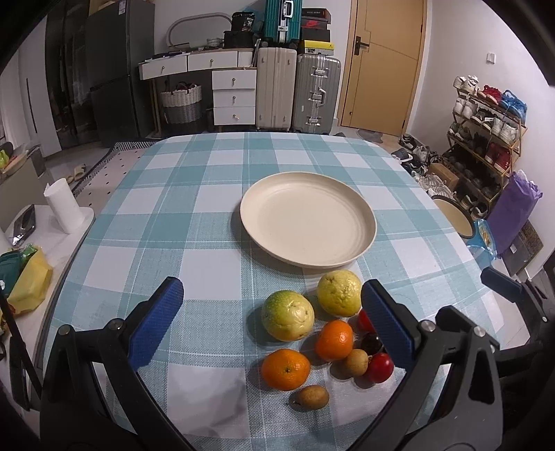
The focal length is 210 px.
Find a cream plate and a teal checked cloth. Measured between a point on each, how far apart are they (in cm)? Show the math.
Cream plate: pixel (309, 222), depth ≈ 33.0 cm
Teal checked cloth: pixel (173, 222), depth ≈ 31.3 cm
Difference in the image plane ≈ 21.4 cm
Depth difference = 33.0 - 31.3 = 1.7 cm
Distance = √(difference in the image plane² + depth difference²) = √(21.4² + 1.7²) = 21.5 cm
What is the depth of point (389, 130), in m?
2.378
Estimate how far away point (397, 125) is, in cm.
232.0
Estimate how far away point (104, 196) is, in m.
1.147
